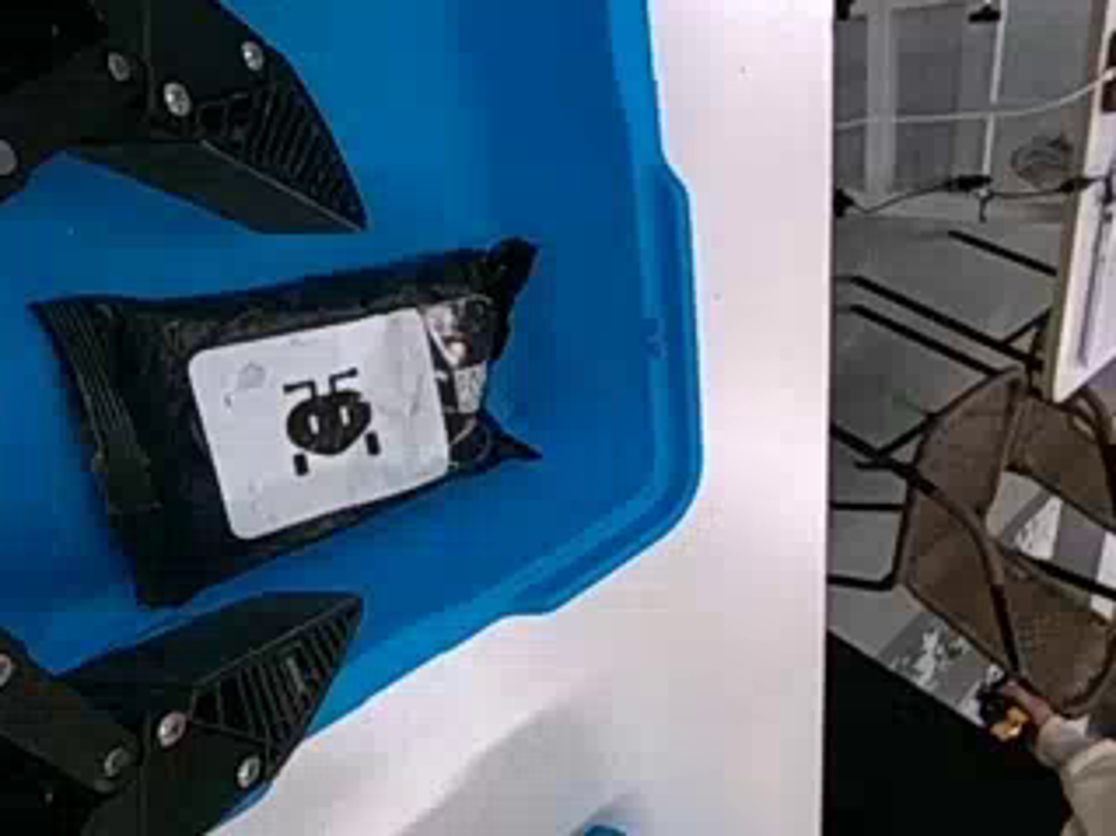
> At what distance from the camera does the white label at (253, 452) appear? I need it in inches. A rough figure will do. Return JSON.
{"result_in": 8}
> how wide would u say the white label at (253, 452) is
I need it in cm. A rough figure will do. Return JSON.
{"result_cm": 7}
